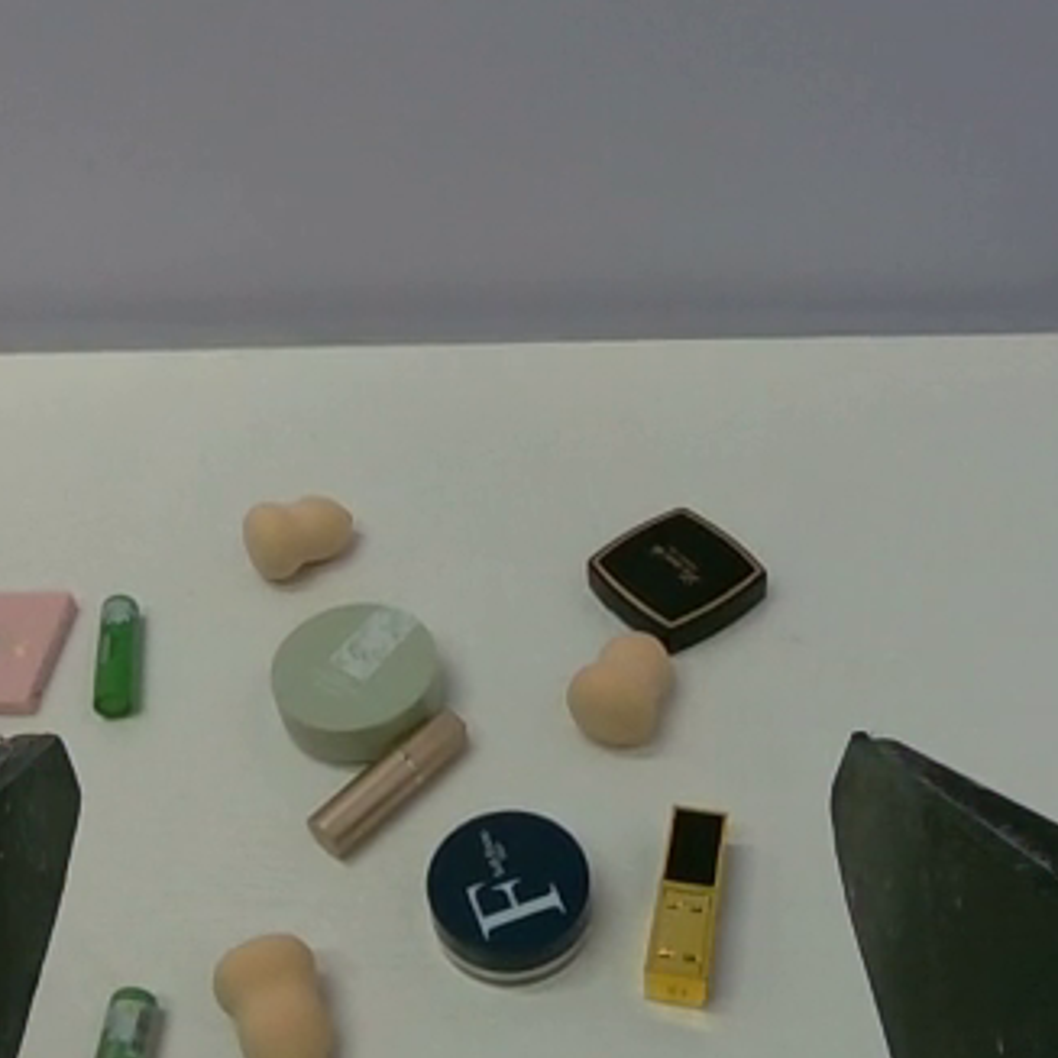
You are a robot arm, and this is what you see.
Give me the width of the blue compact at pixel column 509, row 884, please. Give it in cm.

6.1cm

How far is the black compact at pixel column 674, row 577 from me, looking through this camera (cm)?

60.1cm

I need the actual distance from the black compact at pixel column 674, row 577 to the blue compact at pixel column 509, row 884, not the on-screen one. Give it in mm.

185mm

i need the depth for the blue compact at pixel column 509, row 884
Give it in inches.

19.1in

